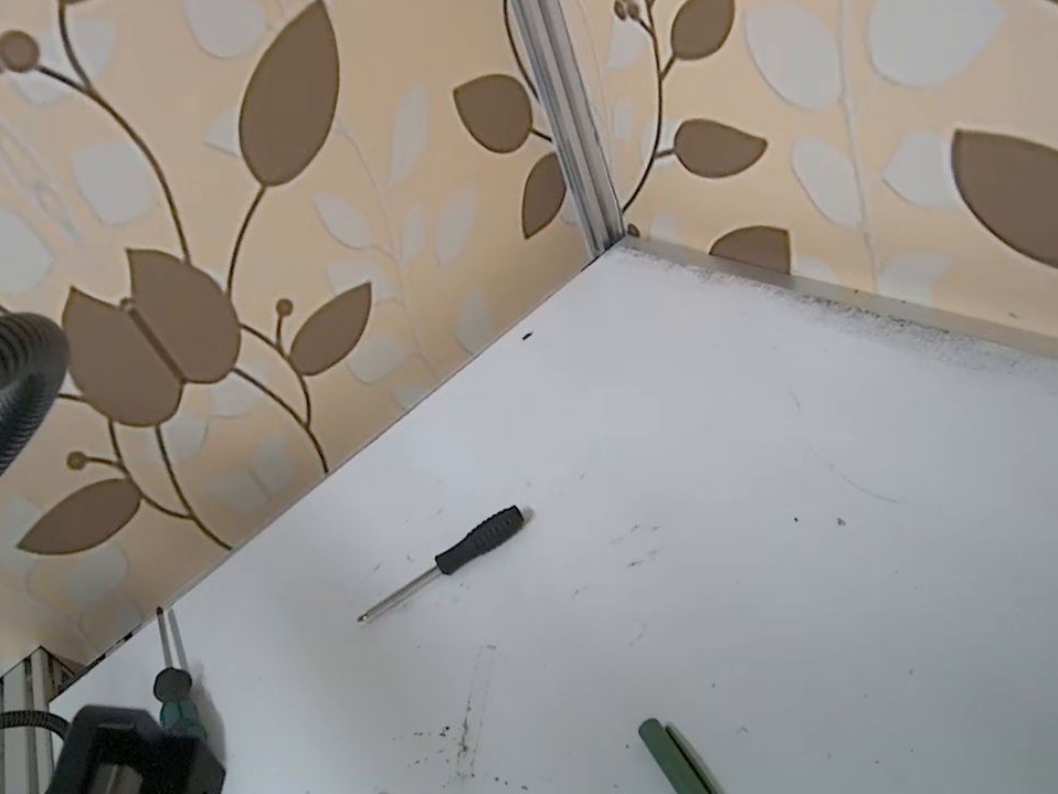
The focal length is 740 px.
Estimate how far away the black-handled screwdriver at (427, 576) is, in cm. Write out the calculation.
True span ≈ 14.6 cm
Edge pixels: (363, 622), (523, 510)
Span in the image = sqrt((523 - 363)^2 + (622 - 510)^2) = 195 px
Depth = focal length * true span / span in the image = 740 * 14.6 / 195 = 55.4 cm
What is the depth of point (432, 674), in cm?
50.8
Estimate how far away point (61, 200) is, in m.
0.60
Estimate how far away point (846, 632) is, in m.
0.41
